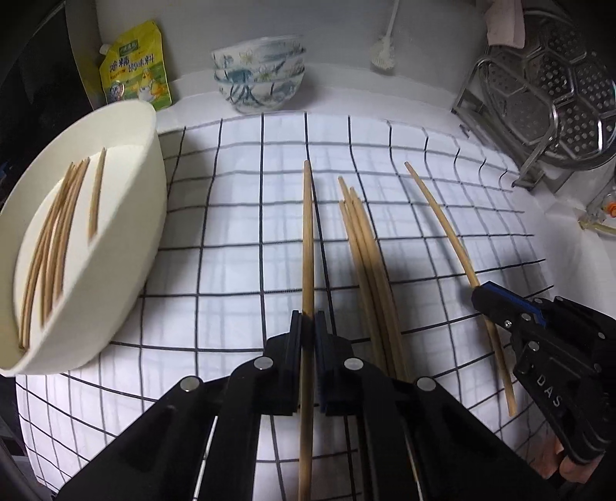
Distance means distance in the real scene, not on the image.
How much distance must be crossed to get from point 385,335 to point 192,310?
0.134 m

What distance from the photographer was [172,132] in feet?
0.703

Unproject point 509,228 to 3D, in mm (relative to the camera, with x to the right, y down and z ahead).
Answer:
(251, -37, 213)

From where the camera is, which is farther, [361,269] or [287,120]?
[287,120]

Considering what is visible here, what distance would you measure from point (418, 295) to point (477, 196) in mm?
174

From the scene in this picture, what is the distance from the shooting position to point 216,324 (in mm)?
146

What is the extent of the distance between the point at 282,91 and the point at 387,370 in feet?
0.969

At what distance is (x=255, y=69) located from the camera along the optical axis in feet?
0.612

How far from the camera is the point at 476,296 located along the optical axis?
0.444 feet

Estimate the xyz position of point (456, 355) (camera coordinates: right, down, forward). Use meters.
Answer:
(0.117, 0.076, 0.147)

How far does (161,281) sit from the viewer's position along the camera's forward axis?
154 mm

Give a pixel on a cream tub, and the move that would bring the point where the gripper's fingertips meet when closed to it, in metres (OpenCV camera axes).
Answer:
(115, 246), offset (-0.103, -0.041, -0.035)

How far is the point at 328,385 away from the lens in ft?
0.235

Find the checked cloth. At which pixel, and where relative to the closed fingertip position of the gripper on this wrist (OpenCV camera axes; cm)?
(239, 246), offset (-5.2, -4.3, 4.3)

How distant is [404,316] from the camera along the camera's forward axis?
16.0 cm

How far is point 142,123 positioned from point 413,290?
0.952 feet

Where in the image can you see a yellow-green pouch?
(134, 69)

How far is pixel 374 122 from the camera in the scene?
22.2 cm

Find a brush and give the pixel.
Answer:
(382,50)

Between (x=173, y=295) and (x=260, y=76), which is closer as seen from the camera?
(x=173, y=295)

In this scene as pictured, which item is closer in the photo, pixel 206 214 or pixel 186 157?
pixel 206 214
